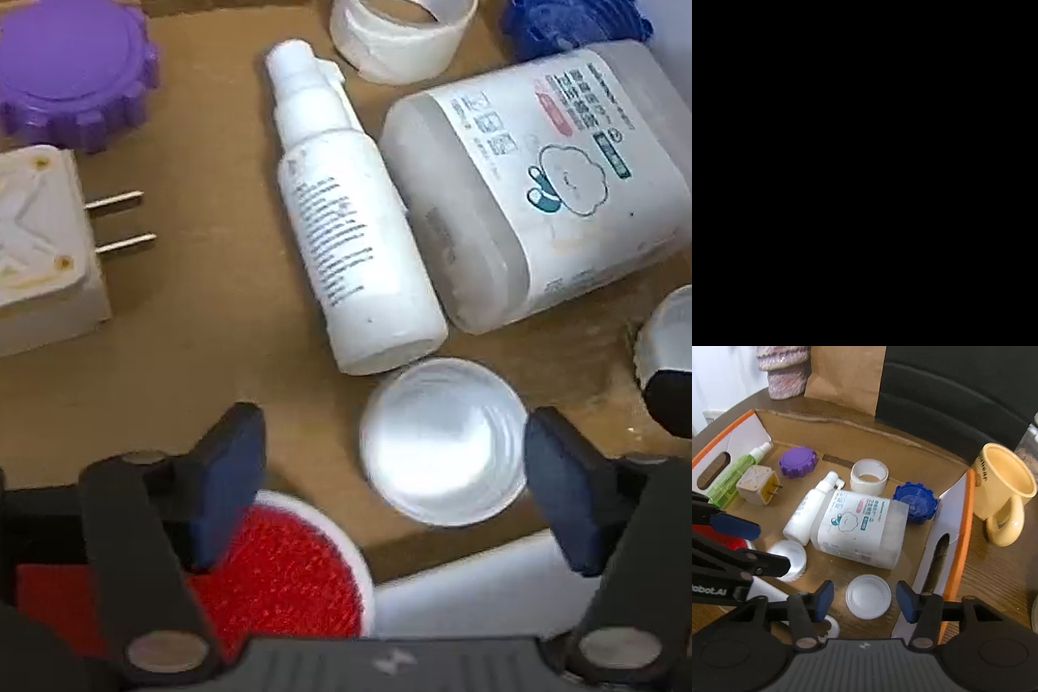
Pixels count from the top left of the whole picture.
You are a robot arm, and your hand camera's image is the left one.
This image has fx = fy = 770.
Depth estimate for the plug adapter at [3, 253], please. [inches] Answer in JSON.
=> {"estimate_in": 6.3}
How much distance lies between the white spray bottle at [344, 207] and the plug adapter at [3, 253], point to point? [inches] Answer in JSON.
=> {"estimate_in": 3.3}
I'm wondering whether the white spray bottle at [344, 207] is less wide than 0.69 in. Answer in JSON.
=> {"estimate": false}
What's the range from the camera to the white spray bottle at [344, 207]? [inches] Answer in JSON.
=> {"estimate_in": 7.7}
